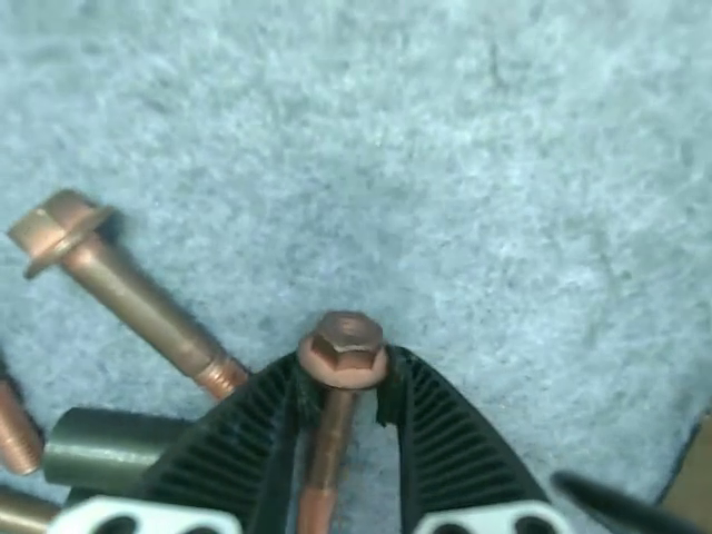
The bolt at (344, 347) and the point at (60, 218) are 0.058 metres apart.
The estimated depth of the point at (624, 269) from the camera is 0.109 metres.
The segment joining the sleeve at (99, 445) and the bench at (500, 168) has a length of 0.108 metres.
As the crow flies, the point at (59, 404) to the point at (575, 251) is 0.130 metres.
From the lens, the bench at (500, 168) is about 0.100 metres away.
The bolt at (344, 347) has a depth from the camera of 0.100 metres.
